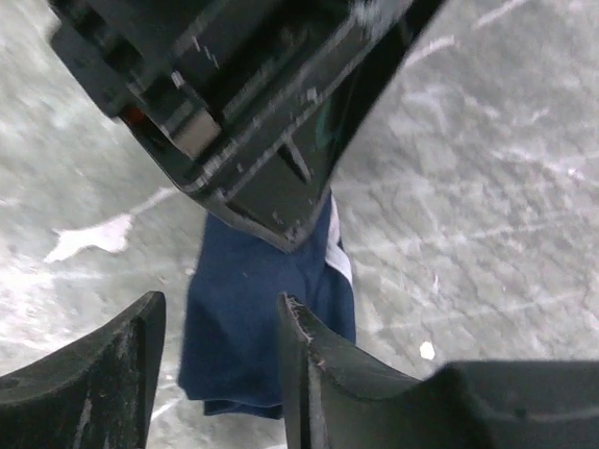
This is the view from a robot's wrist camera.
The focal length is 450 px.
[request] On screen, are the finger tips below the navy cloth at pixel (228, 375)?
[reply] no
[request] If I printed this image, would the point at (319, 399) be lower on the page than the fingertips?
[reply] yes
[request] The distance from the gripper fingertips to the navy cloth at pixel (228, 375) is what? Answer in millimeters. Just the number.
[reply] 25
